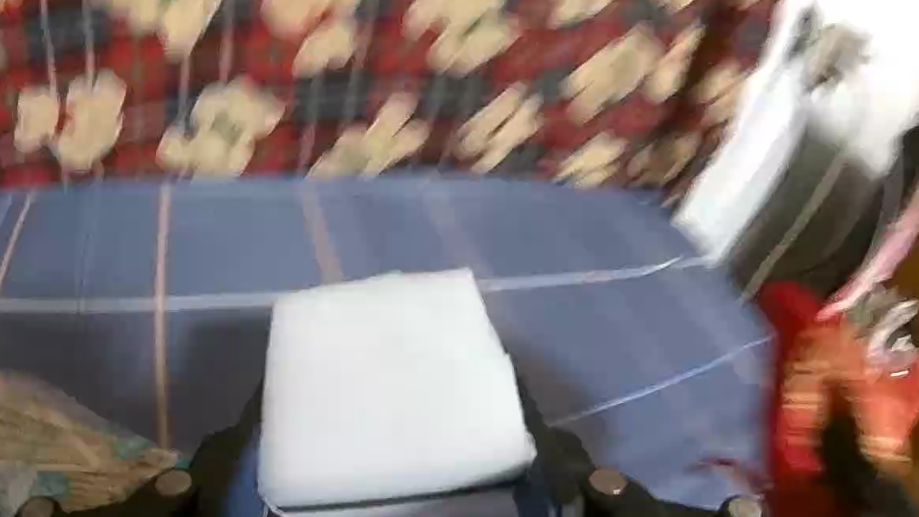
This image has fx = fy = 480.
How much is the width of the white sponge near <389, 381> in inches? around 2.2 inches
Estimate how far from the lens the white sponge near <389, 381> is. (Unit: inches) around 4.0 inches
